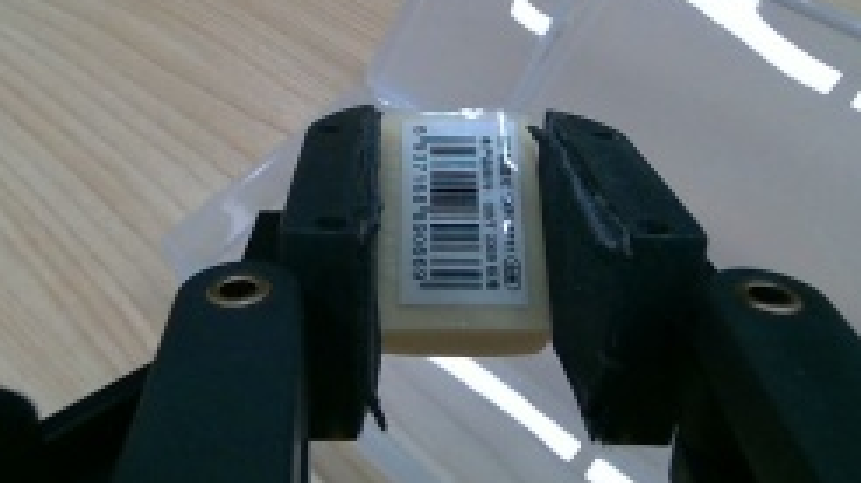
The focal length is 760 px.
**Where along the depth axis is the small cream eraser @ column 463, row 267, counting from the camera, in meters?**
Roughly 0.094m from the viewpoint.

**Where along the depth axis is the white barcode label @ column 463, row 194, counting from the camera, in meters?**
Roughly 0.101m from the viewpoint.

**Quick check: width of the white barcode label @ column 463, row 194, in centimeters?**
1.5cm wide.

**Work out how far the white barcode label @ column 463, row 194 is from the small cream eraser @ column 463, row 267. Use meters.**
It's about 0.011m.

